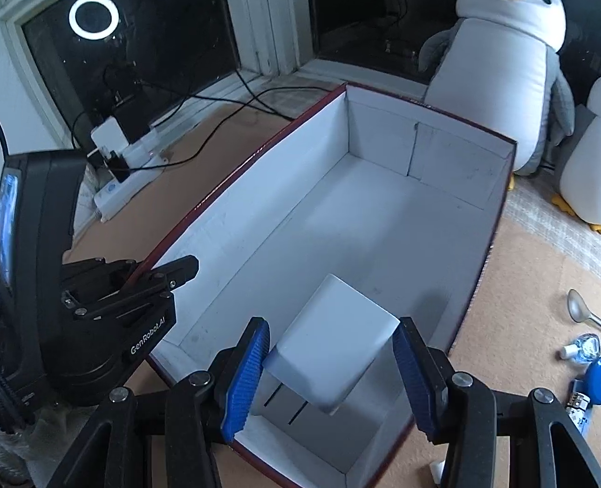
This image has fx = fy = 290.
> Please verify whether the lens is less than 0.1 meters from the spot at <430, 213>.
No
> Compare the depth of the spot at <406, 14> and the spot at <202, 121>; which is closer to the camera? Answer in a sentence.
Measured from the camera, the closer of the spot at <406, 14> and the spot at <202, 121> is the spot at <202, 121>.
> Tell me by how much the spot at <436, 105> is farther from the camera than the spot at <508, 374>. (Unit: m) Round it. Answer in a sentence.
The distance from the camera to the spot at <436, 105> exceeds that to the spot at <508, 374> by 0.12 meters.
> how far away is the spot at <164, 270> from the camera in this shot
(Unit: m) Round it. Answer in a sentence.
Measured from the camera, the spot at <164, 270> is 0.18 meters away.
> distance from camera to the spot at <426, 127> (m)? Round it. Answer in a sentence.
From where the picture was taken, the spot at <426, 127> is about 0.25 meters away.
